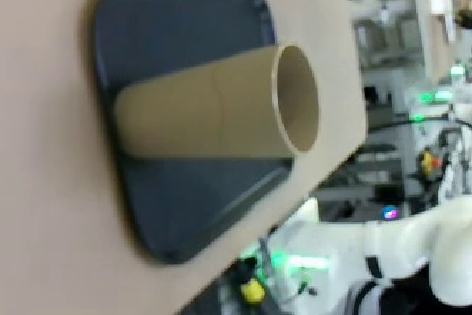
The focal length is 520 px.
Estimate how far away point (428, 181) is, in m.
2.27
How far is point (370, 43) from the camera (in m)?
2.78
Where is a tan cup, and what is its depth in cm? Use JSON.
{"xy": [248, 104], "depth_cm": 35.1}
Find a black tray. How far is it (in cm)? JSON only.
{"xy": [153, 27], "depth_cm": 47.7}
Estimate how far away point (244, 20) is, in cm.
64.0
